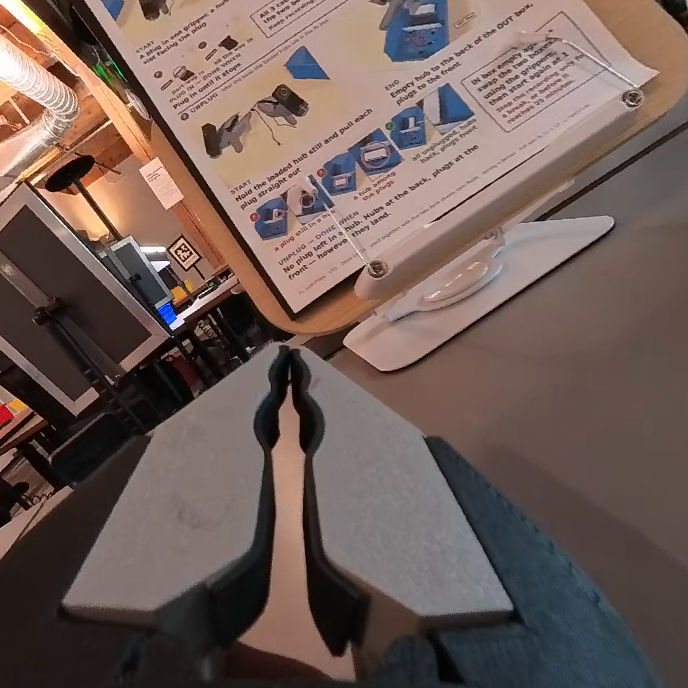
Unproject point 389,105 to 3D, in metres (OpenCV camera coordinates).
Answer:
(0.028, -0.166, 0.362)

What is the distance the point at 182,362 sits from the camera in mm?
3396

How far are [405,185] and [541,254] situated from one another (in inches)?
6.32

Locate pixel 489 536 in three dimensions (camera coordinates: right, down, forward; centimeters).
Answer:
(2.2, 3.1, 7.5)

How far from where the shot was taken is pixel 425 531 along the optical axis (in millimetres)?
75

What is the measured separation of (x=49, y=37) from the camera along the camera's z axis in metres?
2.870

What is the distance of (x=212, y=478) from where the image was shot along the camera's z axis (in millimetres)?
81

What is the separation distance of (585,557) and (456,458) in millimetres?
119

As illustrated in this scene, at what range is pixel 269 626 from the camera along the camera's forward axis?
21.7 centimetres

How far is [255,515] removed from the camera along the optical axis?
0.244ft

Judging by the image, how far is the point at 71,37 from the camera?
3.643 meters

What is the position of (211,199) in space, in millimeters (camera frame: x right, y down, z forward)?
(-99, -103, 349)

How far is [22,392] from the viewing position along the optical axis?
73.78 inches

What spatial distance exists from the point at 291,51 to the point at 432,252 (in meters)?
0.195

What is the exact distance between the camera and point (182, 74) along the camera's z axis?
1.246ft
